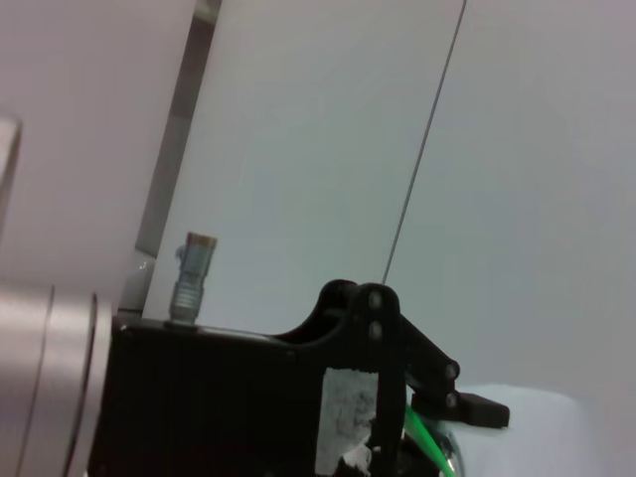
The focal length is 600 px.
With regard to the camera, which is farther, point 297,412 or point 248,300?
point 248,300

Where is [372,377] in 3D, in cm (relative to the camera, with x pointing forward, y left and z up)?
(16.4, -1.3, -3.7)

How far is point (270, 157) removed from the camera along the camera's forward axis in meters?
0.720

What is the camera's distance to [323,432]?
15.8 centimetres

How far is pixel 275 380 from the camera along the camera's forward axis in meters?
0.150

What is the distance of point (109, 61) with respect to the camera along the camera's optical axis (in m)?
0.749

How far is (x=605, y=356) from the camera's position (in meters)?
0.424

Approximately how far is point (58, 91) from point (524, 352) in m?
0.598

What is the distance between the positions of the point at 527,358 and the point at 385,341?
0.331 metres

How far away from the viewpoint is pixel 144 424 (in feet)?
0.443

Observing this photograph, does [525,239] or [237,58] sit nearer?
[525,239]

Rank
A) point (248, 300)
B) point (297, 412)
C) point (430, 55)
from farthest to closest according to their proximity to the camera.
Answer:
point (248, 300)
point (430, 55)
point (297, 412)

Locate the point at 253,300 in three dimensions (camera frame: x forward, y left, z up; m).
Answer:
(0.708, 0.084, -0.072)

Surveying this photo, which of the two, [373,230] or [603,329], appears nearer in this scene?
[603,329]

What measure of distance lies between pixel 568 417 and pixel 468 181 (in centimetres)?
20.7

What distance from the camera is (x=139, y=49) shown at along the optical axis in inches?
30.11

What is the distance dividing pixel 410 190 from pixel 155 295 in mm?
434

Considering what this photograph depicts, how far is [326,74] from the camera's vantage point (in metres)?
0.680

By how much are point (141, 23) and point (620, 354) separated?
25.68 inches

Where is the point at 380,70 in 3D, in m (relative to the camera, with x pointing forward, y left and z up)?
(0.629, -0.058, 0.177)

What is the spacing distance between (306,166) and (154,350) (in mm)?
553

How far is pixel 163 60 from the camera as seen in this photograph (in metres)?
0.787

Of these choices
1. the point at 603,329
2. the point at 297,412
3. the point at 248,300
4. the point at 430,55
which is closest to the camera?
the point at 297,412
